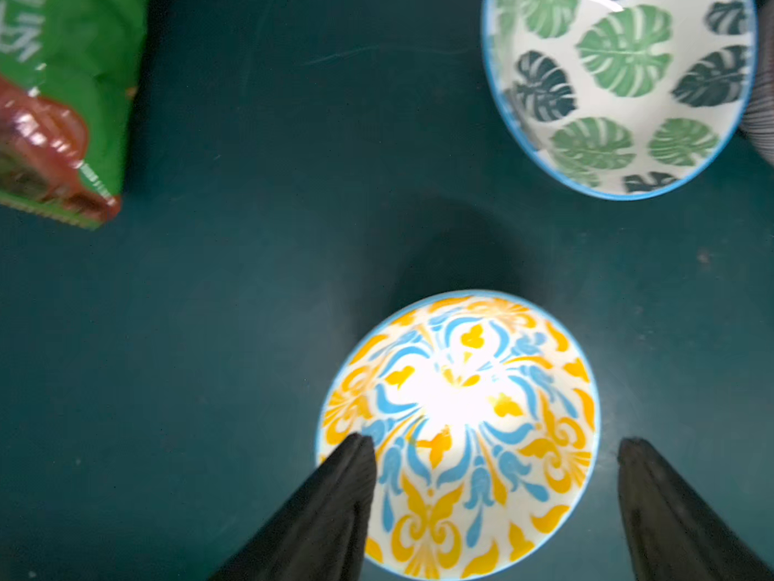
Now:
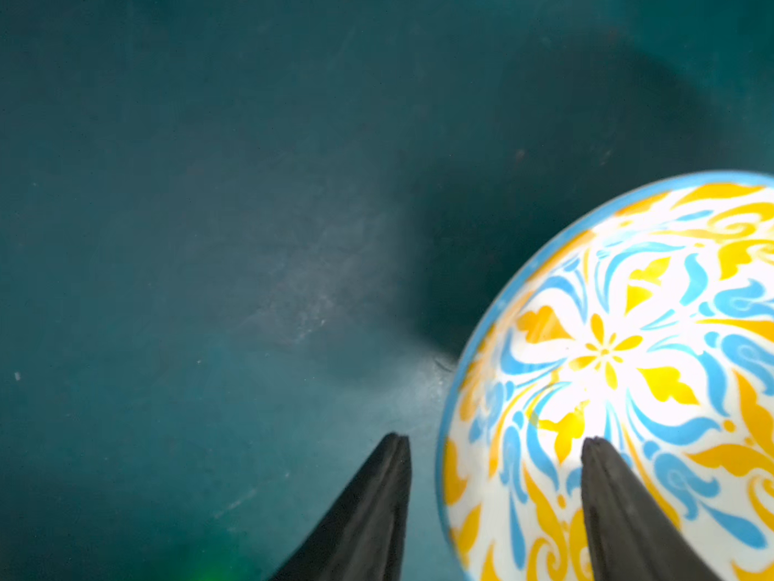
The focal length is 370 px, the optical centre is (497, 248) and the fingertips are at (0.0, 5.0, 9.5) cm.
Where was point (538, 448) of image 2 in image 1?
[416, 459]
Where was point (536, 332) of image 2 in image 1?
[403, 383]
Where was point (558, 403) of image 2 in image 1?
[430, 428]
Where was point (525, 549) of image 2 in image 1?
[393, 522]
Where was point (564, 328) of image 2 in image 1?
[423, 378]
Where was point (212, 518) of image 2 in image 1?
[208, 541]
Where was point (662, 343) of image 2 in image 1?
[494, 377]
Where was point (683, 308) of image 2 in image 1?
[503, 352]
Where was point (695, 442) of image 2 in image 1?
[522, 440]
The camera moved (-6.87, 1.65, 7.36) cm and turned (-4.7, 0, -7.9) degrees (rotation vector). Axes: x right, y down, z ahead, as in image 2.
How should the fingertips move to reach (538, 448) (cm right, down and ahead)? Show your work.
Same point in image 1: (416, 459)
Lens distortion: small
With the camera's turn undone = (416, 459) rotated by (4.7, 0, 7.9) degrees = (394, 408)
Parallax in x = 394 − 538 = -144 px
Pixels from centre = 394 − 497 = -103 px
Depth = (focal length × move right − pixels from centre × move ahead) ÷ parallax = (370 × (-6.87) − (-103) × 7.36) ÷ (-144) = (-2541.9 − (-758.08)) ÷ (-144) = -1783.82 ÷ (-144) = 12.4 cm
Right of the camera ≈ 1.4 cm
Down from the camera ≈ 6.3 cm
From the fingertips = (right, down, depth) − fingertips = (1.4, 6.3, 12.4) − (0.0, 5.0, 9.5) = (1.4, 1.3, 2.9) cm
Would the fingertips close on that exact spot? no
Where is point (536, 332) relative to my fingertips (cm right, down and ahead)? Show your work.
Same point in image 1: (403, 383)
Lens distortion: small
With the camera's turn undone = (403, 383) rotated by (4.7, 0, 7.9) degrees = (390, 336)
Parallax in x = 390 − 536 = -146 px
Pixels from centre = 390 − 497 = -107 px
Depth = (focal length × move right − pixels from centre × move ahead) ÷ parallax = (370 × (-6.87) − (-107) × 7.36) ÷ (-146) = (-2541.9 − (-787.52)) ÷ (-146) = -1754.38 ÷ (-146) = 12.0 cm
Right of the camera ≈ 1.3 cm
Down from the camera ≈ 2.5 cm
From the fingertips = (right, down, depth) − fingertips = (1.3, 2.5, 12.0) − (0.0, 5.0, 9.5) = (1.3, -2.5, 2.5) cm
Would the fingertips close on that exact spot? no
